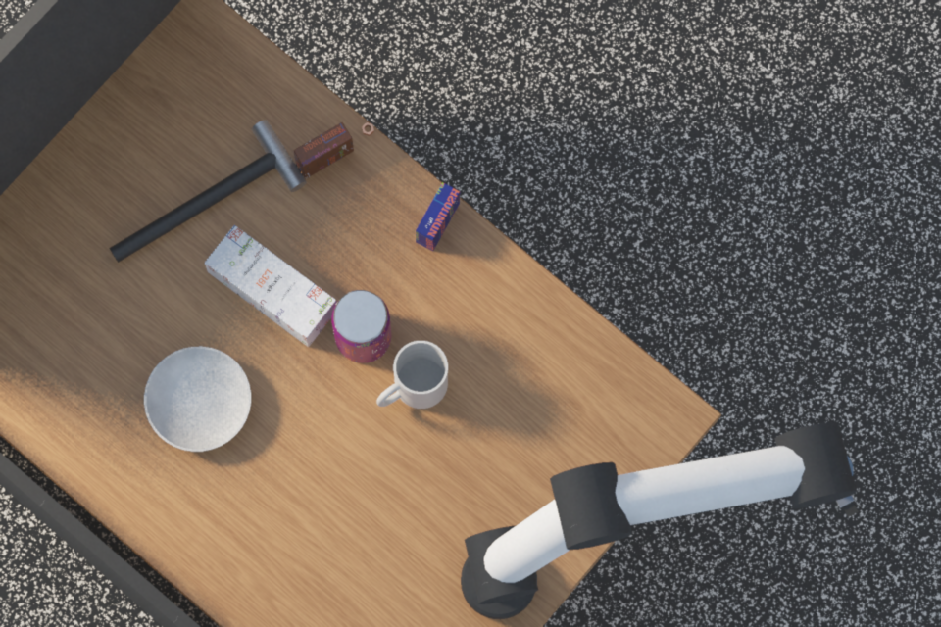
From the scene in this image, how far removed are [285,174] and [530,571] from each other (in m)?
0.754

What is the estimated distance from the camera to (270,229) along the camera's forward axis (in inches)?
159.71

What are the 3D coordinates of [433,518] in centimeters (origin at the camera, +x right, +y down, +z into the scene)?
(-5.2, 29.1, 396.9)

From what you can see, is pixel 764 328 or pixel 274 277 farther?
pixel 764 328

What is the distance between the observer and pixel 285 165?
4050mm

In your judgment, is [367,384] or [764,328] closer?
[367,384]

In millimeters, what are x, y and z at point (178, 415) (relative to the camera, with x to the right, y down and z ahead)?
(-415, 146, 3993)

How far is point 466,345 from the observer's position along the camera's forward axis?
4023mm

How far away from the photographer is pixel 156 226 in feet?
13.221

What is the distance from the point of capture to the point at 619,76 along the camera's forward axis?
4979 mm

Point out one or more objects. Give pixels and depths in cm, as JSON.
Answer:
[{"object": "bowl", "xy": [197, 399], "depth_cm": 399.8}]

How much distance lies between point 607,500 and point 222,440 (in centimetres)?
78.7

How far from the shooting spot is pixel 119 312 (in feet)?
13.217

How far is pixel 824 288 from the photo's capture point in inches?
192.90

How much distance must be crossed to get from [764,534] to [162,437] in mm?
1284

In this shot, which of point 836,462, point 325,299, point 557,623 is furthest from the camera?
point 557,623

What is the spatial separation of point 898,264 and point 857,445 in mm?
332

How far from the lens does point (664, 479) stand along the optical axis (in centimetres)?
339.7
